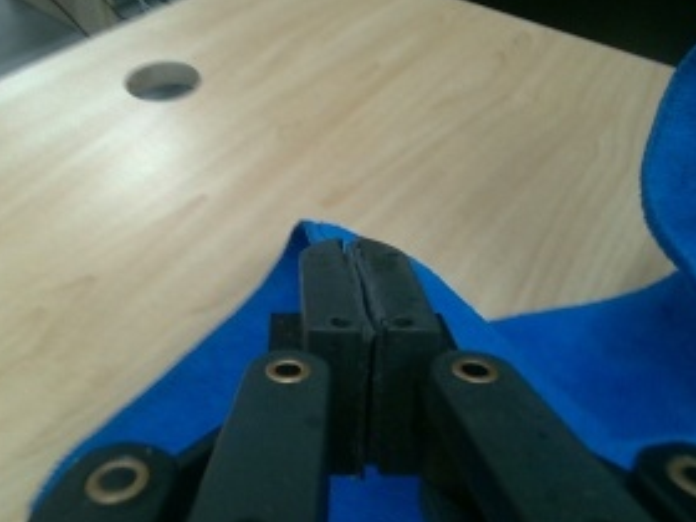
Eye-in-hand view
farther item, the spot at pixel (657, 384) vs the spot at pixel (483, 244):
The spot at pixel (483, 244)
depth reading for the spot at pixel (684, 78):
7 inches
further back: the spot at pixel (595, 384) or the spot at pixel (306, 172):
The spot at pixel (306, 172)
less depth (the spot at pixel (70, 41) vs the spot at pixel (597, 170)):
The spot at pixel (597, 170)
